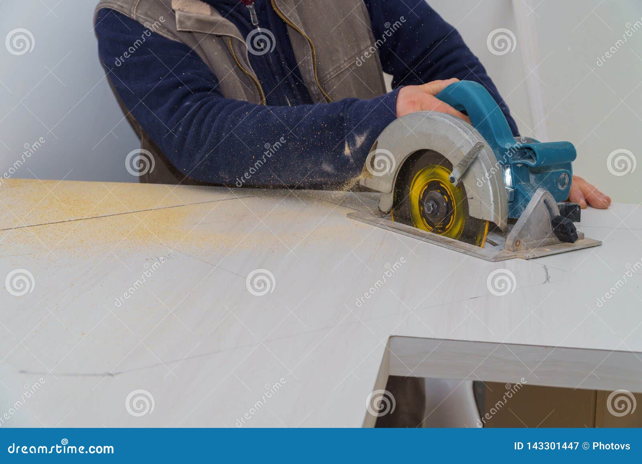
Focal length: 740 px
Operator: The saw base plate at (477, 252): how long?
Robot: About 0.263m.
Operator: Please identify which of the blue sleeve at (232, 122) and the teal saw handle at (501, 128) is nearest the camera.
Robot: The teal saw handle.
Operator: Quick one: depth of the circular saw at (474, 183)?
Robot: About 0.750m.
